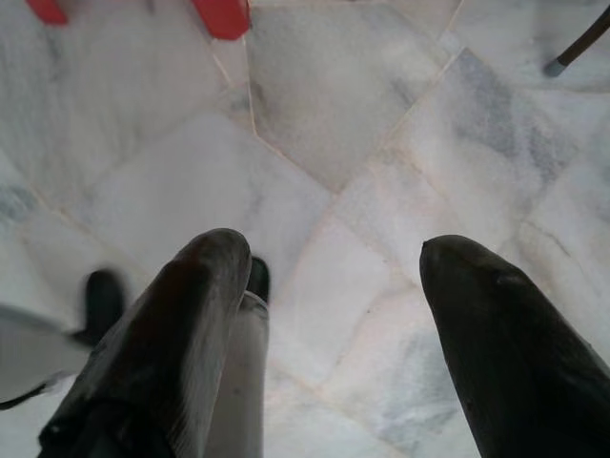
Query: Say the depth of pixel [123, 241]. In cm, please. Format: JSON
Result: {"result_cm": 63.0}
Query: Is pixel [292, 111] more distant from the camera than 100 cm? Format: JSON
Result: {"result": false}
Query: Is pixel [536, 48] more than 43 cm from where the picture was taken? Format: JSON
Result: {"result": true}
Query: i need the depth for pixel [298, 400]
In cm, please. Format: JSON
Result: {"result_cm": 64.9}
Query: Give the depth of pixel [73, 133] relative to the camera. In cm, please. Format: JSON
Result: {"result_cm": 62.4}
